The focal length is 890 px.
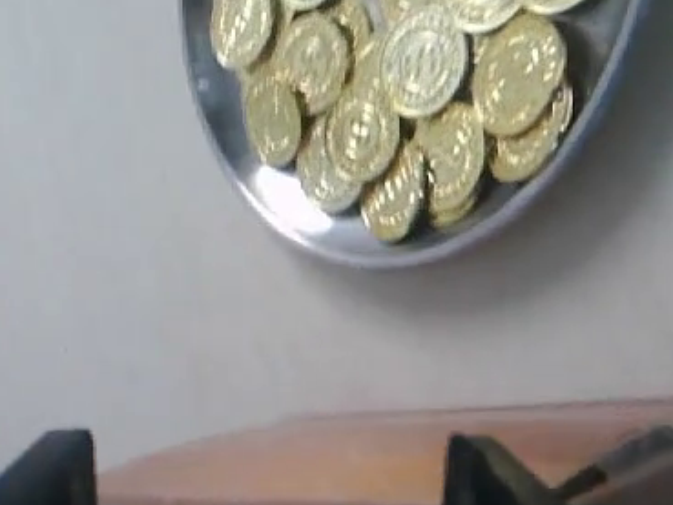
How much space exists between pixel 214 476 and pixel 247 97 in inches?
6.37

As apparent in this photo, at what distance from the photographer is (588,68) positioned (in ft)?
0.822

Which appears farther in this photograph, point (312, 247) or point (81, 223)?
point (81, 223)

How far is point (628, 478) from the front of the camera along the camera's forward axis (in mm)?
177

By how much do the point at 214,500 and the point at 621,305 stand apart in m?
0.125

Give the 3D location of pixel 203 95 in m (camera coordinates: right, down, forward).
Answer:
(-0.054, -0.063, 0.360)

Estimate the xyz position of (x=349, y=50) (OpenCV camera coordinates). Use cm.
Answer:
(0.4, -7.0, 31.4)

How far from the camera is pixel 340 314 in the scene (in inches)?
13.38

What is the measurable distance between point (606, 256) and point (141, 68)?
247mm

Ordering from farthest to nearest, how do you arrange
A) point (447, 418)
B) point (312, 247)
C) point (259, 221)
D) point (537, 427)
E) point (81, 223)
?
1. point (81, 223)
2. point (259, 221)
3. point (312, 247)
4. point (447, 418)
5. point (537, 427)

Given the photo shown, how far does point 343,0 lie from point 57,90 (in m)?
0.221

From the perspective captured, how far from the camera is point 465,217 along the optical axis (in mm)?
281

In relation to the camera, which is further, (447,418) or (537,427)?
(447,418)

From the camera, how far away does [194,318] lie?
0.409 metres

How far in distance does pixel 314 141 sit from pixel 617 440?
171 mm

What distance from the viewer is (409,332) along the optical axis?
0.317 meters

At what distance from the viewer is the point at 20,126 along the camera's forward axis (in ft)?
1.689

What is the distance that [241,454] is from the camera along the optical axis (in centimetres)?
27.0

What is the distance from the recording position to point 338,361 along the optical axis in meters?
0.344

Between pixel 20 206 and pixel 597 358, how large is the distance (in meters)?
0.373

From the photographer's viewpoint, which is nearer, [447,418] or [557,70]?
[557,70]

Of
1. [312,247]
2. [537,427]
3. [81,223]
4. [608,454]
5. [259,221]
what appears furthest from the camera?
[81,223]

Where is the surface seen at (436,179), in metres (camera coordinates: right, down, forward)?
(0.032, -0.023, 0.289)
